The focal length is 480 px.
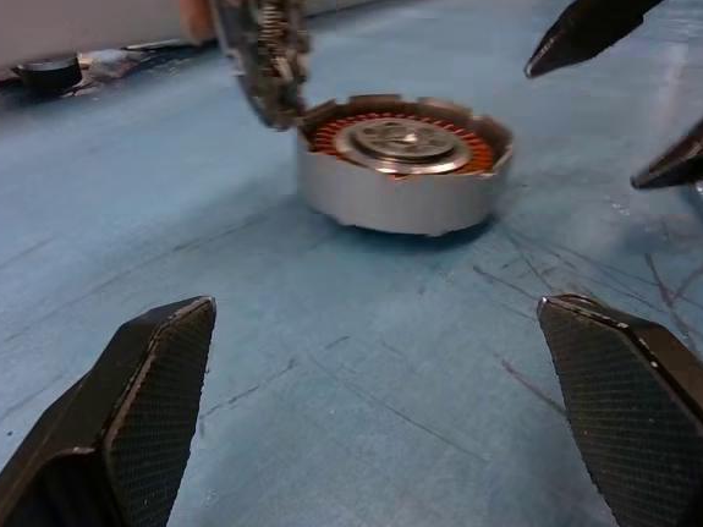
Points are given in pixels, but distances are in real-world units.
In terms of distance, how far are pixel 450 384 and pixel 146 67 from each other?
0.502 m

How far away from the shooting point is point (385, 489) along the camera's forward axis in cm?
11.7

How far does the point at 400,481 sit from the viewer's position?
118 millimetres

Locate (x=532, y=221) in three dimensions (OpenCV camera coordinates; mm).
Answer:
(79, -18, 212)

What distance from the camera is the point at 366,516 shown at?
4.40 inches

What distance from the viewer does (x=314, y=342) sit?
0.159 metres

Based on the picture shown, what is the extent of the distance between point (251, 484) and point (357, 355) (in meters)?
0.051

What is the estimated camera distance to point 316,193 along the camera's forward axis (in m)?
0.200

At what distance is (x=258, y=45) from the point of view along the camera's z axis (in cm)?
17.4

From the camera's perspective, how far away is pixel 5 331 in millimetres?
173

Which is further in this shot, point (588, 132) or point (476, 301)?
point (588, 132)

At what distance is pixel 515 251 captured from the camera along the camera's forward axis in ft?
0.639

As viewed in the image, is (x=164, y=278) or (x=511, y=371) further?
(x=164, y=278)

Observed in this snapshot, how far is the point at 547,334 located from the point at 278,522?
75 mm

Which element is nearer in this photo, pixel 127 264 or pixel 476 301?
pixel 476 301

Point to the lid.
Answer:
(264,54)

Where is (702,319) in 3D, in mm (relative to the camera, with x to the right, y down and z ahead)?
(115, 18, 158)

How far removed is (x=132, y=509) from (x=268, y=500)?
5.9 centimetres
